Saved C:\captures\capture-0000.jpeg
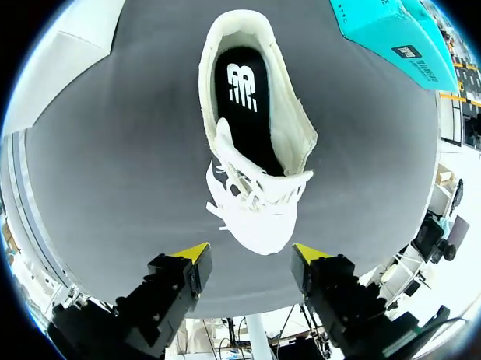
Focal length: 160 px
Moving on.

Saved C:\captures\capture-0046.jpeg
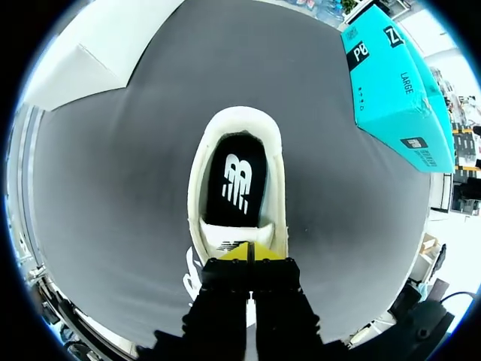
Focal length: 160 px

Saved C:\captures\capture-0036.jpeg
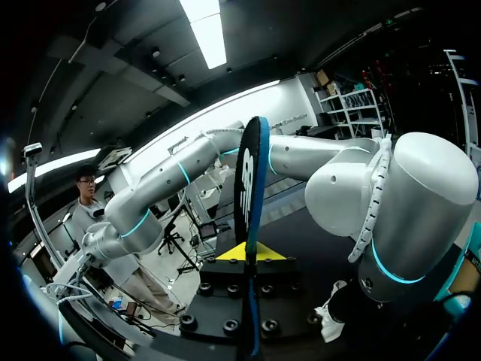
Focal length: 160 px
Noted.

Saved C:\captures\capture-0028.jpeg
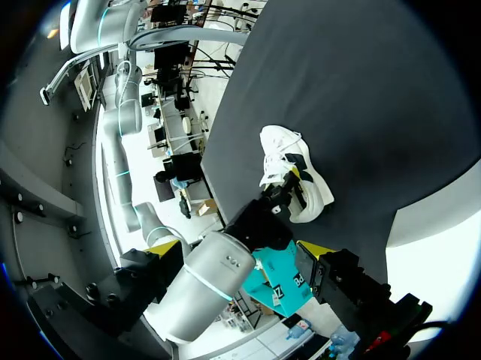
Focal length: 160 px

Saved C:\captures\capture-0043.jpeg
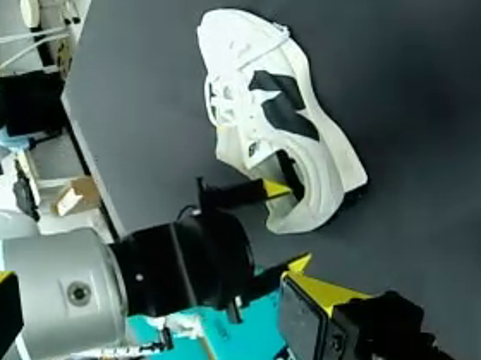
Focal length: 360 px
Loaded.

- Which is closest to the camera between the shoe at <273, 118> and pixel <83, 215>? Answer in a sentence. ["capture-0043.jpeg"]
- For the shoe at <273, 118> versus pixel <83, 215>, closer to the camera is the shoe at <273, 118>.
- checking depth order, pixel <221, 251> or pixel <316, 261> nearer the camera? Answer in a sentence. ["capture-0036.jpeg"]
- Measured from the camera, the closer of pixel <221, 251> and pixel <316, 261> is pixel <316, 261>.
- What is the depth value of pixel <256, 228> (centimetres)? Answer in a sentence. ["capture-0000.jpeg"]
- Pixel <256, 228> has a depth from the camera of 18.4 centimetres.
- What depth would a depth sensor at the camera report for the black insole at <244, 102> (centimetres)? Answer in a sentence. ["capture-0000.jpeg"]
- The distance from the camera to the black insole at <244, 102> is 16.5 centimetres.
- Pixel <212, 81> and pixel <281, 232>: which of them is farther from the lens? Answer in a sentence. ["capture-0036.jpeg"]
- Of the pair pixel <212, 81> and pixel <281, 232>, the one farther out is pixel <212, 81>.
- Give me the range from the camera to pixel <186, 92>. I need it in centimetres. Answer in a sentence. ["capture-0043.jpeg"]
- Pixel <186, 92> appears at a camera distance of 59.3 centimetres.
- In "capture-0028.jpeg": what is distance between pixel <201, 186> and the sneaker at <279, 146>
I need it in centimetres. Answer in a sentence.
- From pixel <201, 186> to the sneaker at <279, 146> it is 336.6 centimetres.
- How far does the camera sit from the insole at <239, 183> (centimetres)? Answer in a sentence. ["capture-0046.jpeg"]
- The insole at <239, 183> sits 16.1 centimetres from the camera.
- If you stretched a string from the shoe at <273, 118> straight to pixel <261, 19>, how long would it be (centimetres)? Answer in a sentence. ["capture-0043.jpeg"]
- The 3D distance between the shoe at <273, 118> and pixel <261, 19> comes to 13.2 centimetres.
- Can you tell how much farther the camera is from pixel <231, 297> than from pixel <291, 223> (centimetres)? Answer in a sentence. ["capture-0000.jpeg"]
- The difference in camera distance, pixel <231, 297> minus pixel <291, 223>, is 12.0 centimetres.
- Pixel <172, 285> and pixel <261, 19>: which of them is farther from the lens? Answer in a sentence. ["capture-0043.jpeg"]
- Of pixel <172, 285> and pixel <261, 19>, the camera is farther from pixel <261, 19>.
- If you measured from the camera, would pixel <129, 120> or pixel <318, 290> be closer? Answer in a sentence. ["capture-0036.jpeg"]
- In the depth comparison of pixel <129, 120> and pixel <318, 290>, the closer one is pixel <318, 290>.
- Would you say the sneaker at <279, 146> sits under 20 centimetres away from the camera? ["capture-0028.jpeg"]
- No.
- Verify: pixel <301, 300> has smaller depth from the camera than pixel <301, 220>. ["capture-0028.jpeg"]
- No.
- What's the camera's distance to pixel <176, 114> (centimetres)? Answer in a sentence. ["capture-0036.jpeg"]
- From the lens, pixel <176, 114> is about 423.7 centimetres away.
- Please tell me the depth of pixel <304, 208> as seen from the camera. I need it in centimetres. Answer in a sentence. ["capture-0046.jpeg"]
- The depth of pixel <304, 208> is 21.6 centimetres.
